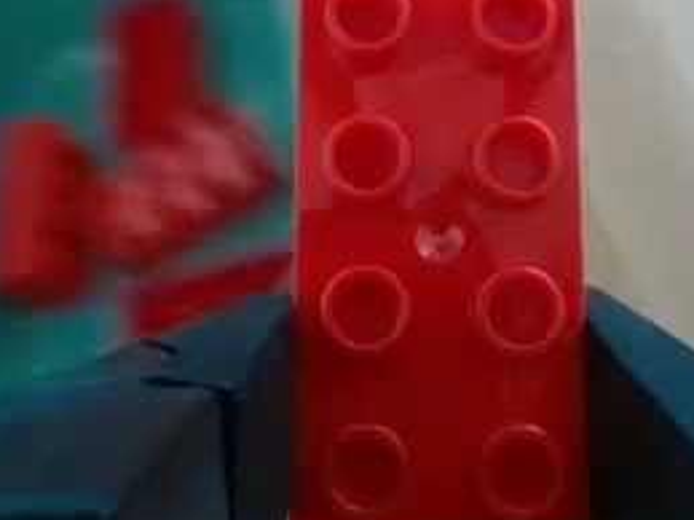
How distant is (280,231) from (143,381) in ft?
0.756

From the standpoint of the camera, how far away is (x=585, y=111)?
0.282m

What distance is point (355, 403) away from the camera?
0.283ft

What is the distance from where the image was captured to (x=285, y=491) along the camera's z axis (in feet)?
0.228

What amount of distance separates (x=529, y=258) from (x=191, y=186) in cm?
21.5

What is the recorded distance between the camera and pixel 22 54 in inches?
13.45

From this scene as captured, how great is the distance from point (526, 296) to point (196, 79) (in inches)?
9.93

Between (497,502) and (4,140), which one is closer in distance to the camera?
(497,502)

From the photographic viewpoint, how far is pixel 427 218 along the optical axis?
88mm

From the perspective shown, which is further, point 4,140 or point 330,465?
point 4,140

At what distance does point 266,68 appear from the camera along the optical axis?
12.79 inches

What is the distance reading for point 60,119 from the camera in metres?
0.341

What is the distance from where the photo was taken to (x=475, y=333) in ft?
0.284

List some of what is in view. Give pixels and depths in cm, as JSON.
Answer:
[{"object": "red block", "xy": [432, 242], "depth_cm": 8.8}]

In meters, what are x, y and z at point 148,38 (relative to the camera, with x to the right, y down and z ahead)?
(-0.075, -0.083, 0.320)

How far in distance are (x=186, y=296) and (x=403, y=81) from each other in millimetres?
195

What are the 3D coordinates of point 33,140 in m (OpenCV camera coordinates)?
(-0.110, -0.042, 0.301)
